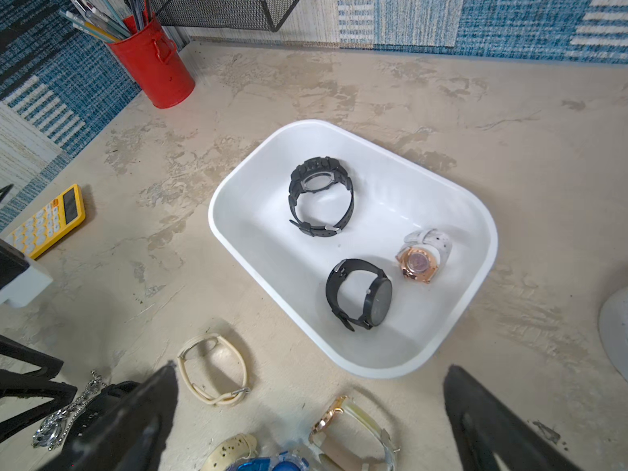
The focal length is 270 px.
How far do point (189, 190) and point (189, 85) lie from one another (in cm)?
25.2

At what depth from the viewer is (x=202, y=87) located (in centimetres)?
53.1

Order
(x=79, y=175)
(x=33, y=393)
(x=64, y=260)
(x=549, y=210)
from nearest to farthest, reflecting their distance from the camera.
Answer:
1. (x=33, y=393)
2. (x=549, y=210)
3. (x=64, y=260)
4. (x=79, y=175)

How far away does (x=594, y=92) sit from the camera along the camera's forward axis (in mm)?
321

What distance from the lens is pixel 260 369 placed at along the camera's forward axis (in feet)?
0.858

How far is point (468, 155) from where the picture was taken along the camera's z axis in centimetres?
32.0

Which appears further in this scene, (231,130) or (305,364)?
(231,130)

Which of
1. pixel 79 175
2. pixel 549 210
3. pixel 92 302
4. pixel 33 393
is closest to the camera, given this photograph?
pixel 33 393

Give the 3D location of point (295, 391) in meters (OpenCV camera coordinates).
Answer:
(-0.016, 0.131, 0.246)

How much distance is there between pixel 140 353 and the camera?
0.973ft

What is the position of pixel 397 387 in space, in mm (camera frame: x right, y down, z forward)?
(70, 119, 230)

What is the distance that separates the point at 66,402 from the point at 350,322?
27.5 centimetres

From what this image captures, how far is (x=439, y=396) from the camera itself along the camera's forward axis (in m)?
0.221

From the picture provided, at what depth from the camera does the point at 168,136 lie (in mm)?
477

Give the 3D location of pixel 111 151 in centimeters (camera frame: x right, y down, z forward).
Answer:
(-37.5, -14.6, 49.7)

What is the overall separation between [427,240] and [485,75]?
1.000 feet

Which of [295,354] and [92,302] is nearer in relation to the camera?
[295,354]

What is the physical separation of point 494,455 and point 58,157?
791 mm

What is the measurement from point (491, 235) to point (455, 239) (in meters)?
0.049

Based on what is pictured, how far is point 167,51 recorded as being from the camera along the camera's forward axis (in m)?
0.473

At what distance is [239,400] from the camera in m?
0.248

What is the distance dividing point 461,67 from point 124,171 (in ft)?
1.824

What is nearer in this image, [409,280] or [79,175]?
[409,280]
